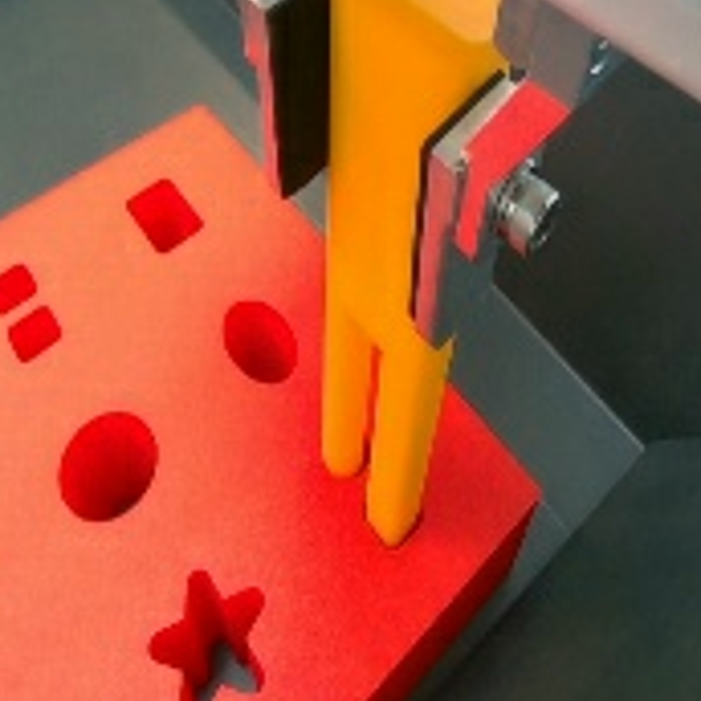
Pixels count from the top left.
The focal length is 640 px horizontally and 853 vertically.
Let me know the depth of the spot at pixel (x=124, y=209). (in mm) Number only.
295
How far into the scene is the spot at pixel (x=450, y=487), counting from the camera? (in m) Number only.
0.231
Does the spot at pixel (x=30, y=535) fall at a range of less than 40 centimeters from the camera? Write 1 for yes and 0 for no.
1
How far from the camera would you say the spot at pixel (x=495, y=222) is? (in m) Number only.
0.115
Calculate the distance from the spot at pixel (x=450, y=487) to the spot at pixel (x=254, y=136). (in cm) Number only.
23.9
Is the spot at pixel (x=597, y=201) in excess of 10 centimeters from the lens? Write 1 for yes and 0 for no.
1
